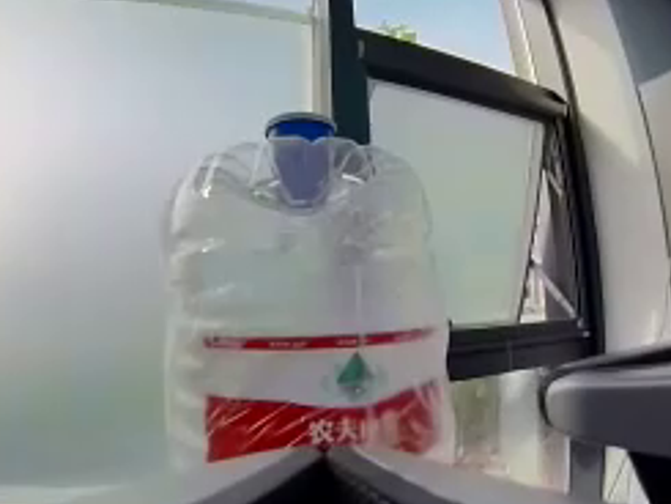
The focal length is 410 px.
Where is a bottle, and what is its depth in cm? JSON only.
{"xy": [308, 305], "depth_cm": 27.7}
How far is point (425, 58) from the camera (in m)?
1.143
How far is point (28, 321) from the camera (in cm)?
75.5
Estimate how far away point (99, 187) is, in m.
0.845
